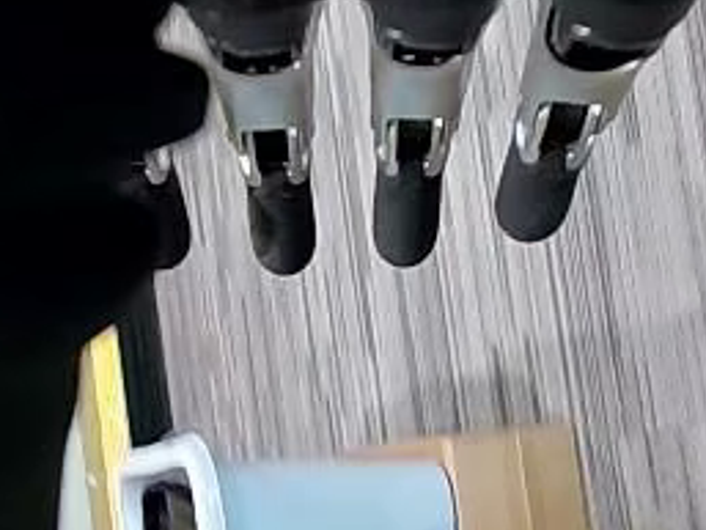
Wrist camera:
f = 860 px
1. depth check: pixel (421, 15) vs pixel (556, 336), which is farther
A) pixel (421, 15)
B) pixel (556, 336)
B
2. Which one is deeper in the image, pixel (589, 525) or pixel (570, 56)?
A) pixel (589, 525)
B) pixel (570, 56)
A
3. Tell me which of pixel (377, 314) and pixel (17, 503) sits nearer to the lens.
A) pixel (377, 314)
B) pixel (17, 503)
B
